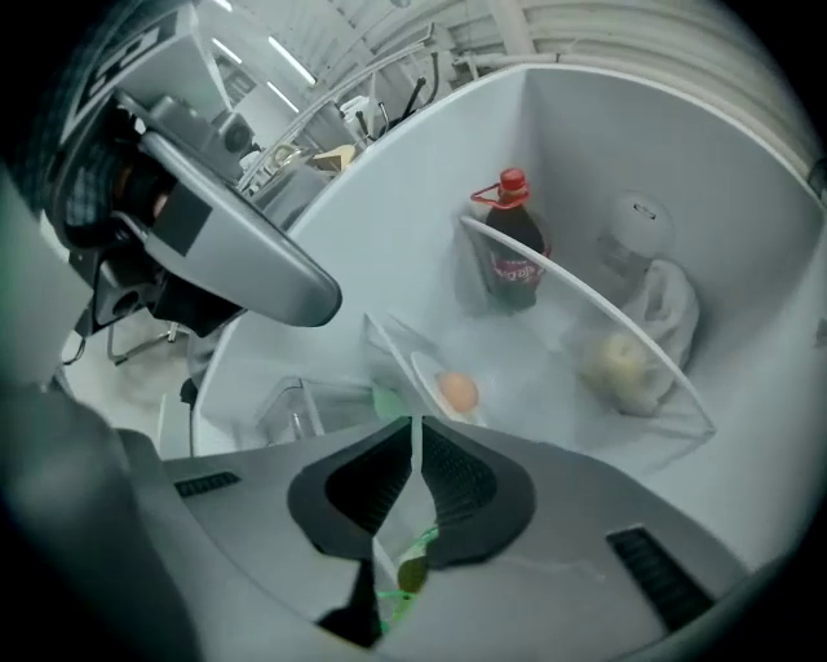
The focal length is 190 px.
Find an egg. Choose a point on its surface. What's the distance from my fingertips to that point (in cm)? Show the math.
Where the fingertips would meet: at (405, 420), depth ≈ 10.7 cm
Egg: at (459, 389), depth ≈ 24.1 cm
Ahead = object depth - fingertip depth = 24.1 - 10.7 = 13.4 cm
Right of the fingertips ≈ 6.0 cm
Down from the fingertips ≈ 2.6 cm
Total distance = √(ahead² + right² + down²) = √(13.4² + 6.0² + 2.6²) = 14.9 cm
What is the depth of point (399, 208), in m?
0.210
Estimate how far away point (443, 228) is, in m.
0.264
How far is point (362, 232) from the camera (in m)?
0.205
